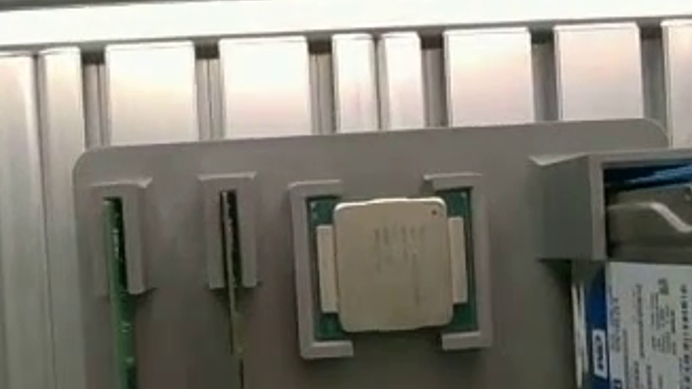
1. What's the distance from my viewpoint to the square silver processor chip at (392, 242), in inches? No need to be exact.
approximately 11 inches
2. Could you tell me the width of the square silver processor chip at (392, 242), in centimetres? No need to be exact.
approximately 4 centimetres
